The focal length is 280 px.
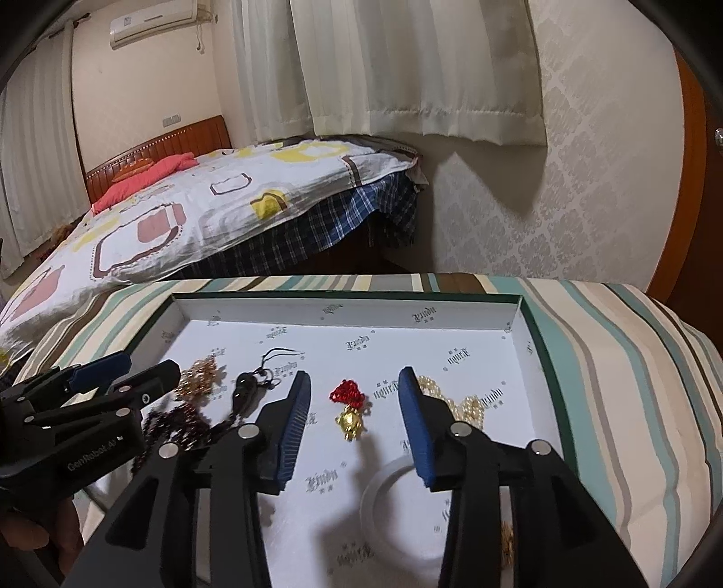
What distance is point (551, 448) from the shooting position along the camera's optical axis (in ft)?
0.197

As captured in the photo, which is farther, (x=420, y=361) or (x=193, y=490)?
(x=420, y=361)

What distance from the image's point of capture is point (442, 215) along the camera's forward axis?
30.83 inches

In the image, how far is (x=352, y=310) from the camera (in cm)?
21.7

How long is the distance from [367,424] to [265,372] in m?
0.088

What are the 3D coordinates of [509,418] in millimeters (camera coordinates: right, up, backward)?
(100, -69, -145)

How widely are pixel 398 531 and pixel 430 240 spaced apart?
87.8cm

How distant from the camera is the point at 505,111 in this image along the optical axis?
379 mm

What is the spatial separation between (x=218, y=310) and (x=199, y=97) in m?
2.692

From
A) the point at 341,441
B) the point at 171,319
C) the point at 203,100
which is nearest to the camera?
the point at 341,441

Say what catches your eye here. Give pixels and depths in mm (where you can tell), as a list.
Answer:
- cord (246, 389)
- pearl string (466, 405)
- white bangle (398, 511)
- gold charm (349, 412): 163 mm
- wallpapered wall (601, 172)
- shallow white box lid (515, 317): 187 mm

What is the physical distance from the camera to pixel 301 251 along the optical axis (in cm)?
67.9

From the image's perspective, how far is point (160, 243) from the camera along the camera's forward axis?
1.574ft

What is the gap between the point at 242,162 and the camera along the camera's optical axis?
0.833m

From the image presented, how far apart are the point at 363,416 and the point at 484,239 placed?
70.3 centimetres

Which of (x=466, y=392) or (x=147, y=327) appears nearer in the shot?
(x=466, y=392)

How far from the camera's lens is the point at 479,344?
195 mm

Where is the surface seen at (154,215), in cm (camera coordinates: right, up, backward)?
(-49.5, 23.7, -53.4)
